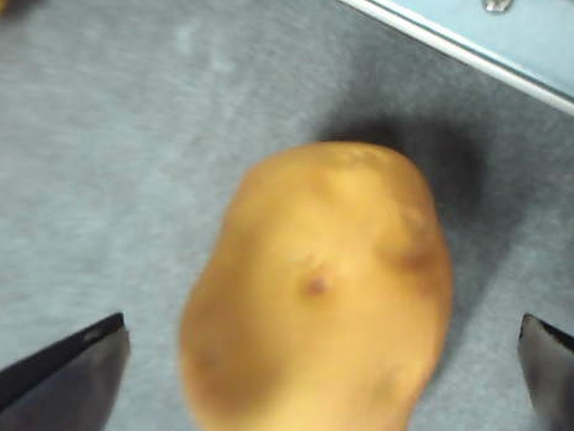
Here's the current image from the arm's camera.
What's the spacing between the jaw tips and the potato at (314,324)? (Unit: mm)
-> 19 millimeters.
